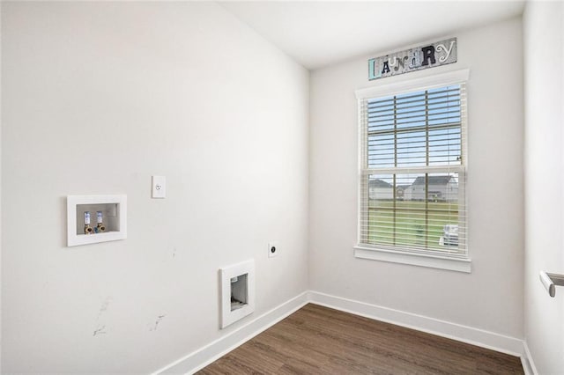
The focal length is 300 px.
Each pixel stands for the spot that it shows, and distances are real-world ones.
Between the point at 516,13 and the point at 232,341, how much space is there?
3.23 meters

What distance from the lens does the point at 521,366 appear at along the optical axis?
2.09 meters

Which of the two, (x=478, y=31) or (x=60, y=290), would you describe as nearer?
(x=60, y=290)

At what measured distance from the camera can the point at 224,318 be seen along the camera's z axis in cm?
221

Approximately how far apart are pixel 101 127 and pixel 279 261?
189 centimetres

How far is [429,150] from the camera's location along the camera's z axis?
2627mm

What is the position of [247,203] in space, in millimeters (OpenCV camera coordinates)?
(-286, 134, 2479)

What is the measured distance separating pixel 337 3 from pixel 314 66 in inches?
42.0

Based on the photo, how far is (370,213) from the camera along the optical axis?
9.72 feet

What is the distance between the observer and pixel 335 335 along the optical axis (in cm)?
252

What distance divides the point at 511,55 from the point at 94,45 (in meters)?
2.79

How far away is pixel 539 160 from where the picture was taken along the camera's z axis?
1.72 m

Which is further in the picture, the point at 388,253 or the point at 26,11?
the point at 388,253

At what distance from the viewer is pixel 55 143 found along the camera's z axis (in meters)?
1.37

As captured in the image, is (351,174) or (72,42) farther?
(351,174)

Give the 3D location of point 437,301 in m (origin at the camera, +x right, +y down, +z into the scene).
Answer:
(1.32, 0.97, 2.57)

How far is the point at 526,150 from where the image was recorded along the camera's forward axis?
2131 millimetres

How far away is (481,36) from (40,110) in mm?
2973

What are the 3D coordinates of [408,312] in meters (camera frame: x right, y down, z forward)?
(1.13, 1.12, 2.70)

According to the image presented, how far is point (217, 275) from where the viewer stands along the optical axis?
2.19 meters

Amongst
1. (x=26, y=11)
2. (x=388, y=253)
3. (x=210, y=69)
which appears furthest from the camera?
(x=388, y=253)

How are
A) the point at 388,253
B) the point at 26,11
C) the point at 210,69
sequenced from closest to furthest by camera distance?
the point at 26,11 < the point at 210,69 < the point at 388,253

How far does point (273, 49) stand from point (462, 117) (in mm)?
1722
